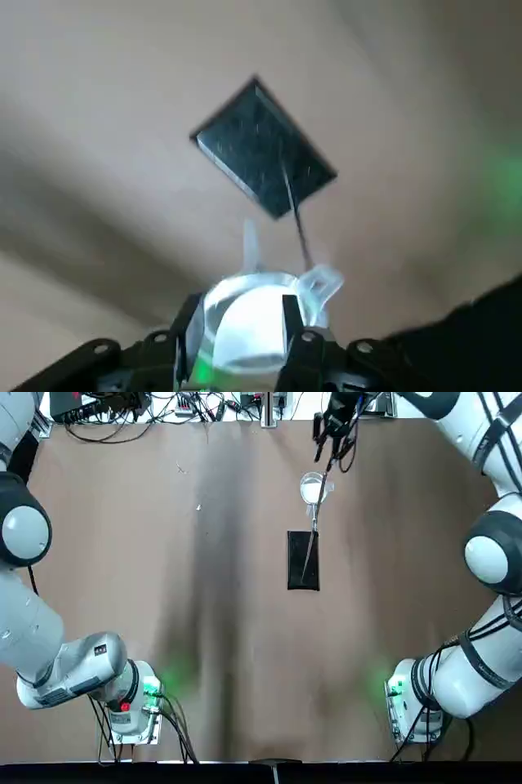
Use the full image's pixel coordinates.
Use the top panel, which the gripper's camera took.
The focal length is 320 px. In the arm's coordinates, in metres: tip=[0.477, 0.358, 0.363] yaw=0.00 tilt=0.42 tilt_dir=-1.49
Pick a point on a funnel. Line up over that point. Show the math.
Funnel: pixel (321, 282)
Where the gripper would land: (246, 112)
Error right in the image ≈ 0.044 m
Error up in the image ≈ -0.012 m
Image right, in the arm's axes = (cos(yaw), sin(yaw)) = (cos(0.00), sin(0.00)) = (1.000, 0.000)
Image up, in the arm's axes = (-sin(yaw), cos(yaw)) = (0.000, 1.000)
Move = error right × image right + error up × image up = 0.044 × (1.000, 0.000) + (-0.012) × (0.000, 1.000) = (0.044, -0.012) m
Goal = tip + move = (0.477, 0.358) + (0.044, -0.012) = (0.521, 0.346) m
Distance to move = √(0.044² + (-0.012)²) = 0.046 m
Already lined up (within 0.02 m)? 0.046 ≥ 0.02, so no
